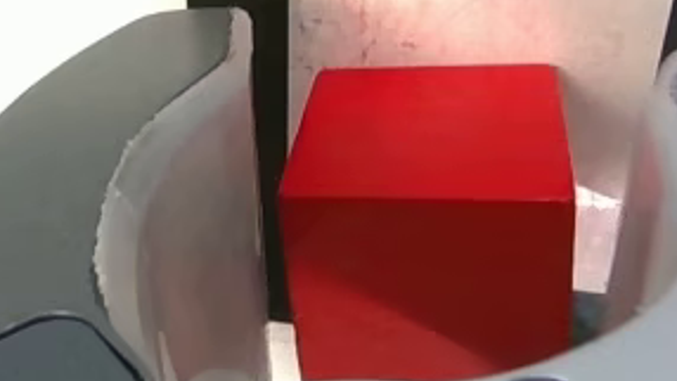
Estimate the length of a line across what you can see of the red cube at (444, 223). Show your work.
Real size ≈ 3.9 cm
Endpoints: (283, 227), (574, 220)
Apparent size = √((574 − 283)² + (227 − 220)²) = 291 px
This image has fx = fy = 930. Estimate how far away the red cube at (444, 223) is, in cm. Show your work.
Distance from the camera = focal length × real size / apparent size = 930 × 3.9 / 291 = 12.5 cm
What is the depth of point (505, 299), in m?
0.126
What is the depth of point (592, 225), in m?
0.166
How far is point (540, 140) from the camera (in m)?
0.132
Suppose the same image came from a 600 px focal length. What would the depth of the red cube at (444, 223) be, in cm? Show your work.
Distance from the camera = focal length × real size / apparent size = 600 × 3.9 / 291 = 8.0 cm
